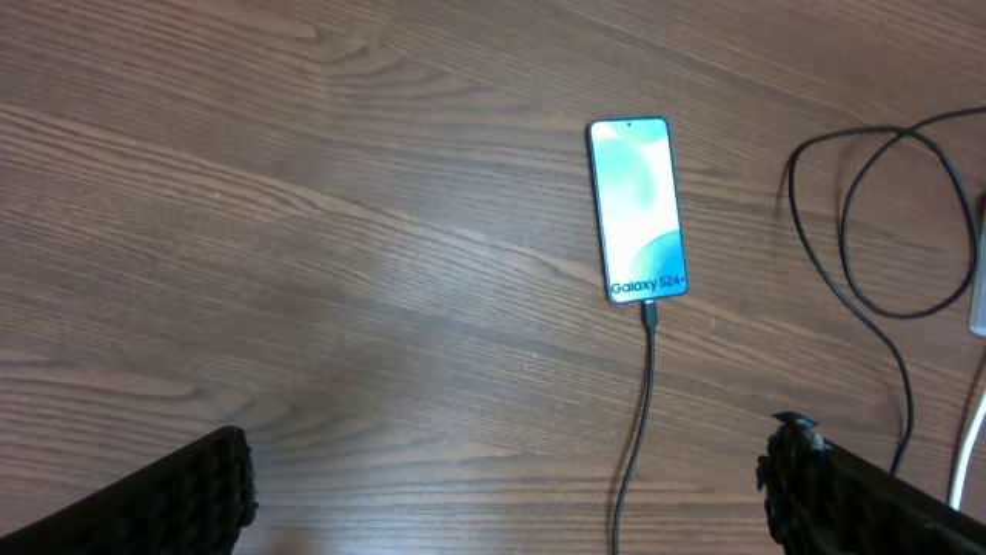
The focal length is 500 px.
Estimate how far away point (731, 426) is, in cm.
45.5
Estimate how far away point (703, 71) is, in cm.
45.7
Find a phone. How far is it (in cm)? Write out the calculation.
Pixel: (635, 184)
Opposite edges: (626, 119), (649, 298)
Size in the image = sqrt((649 - 626)**2 + (298 - 119)**2) = 180 px
Real size ~ 15.5 cm
Depth = focal length * real size / size in the image = 500 * 15.5 / 180 = 43.1 cm
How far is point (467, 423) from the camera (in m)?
0.403
